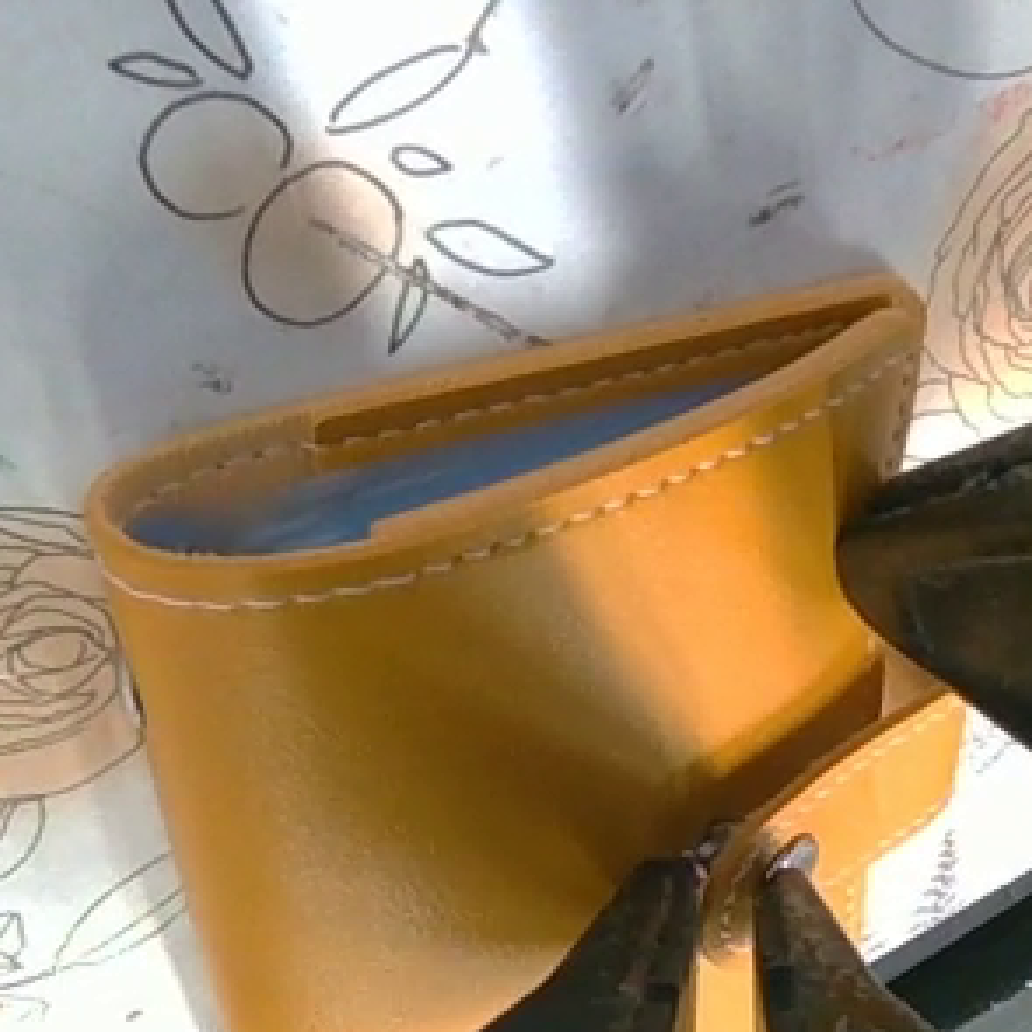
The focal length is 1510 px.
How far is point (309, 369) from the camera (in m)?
0.115
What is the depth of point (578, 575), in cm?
11.7
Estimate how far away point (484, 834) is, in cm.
12.8
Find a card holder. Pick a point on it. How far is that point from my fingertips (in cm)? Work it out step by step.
Where the fingertips would meet: at (719, 892), depth ≈ 14.9 cm
Card holder: at (477, 687), depth ≈ 11.7 cm
Ahead = object depth − fingertip depth = 11.7 − 14.9 = -3.2 cm
Right of the fingertips ≈ -1.8 cm
Down from the fingertips ≈ -2.0 cm
Total distance = √(ahead² + right² + down²) = √((-3.2)² + (-1.8)² + (-2.0)²) = 4.2 cm
